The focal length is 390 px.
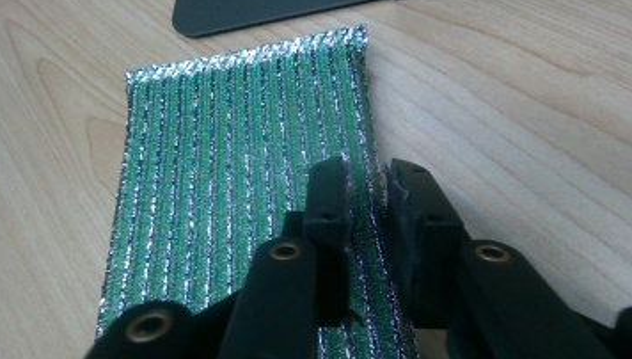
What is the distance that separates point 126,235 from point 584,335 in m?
0.13

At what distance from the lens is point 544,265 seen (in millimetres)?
104

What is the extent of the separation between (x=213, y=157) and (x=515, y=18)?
0.389 ft

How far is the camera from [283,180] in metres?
0.12

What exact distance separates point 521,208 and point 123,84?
16.9cm

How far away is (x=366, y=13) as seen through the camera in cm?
15.6

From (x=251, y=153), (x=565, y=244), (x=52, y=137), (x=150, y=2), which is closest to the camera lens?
(x=565, y=244)

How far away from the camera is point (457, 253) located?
72 millimetres

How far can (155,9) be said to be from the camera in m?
0.19

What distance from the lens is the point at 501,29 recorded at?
0.448ft

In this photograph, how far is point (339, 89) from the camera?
0.13 metres

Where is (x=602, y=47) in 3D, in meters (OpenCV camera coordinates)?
(0.095, -0.044, 0.124)

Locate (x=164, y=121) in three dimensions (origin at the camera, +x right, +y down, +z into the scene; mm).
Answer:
(-57, -22, 146)

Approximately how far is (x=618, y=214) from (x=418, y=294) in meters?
0.07

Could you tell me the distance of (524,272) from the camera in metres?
0.06

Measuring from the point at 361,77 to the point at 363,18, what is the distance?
0.04 metres

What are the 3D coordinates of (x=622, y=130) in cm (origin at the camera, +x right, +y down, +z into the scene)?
(9.2, -1.5, 11.2)

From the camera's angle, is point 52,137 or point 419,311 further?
point 52,137

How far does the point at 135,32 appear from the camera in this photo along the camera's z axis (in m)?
0.19

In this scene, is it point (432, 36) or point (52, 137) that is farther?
point (52, 137)

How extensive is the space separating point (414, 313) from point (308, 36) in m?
0.11

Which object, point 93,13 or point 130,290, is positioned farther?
point 93,13

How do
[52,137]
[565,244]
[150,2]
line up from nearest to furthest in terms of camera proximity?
[565,244] < [52,137] < [150,2]
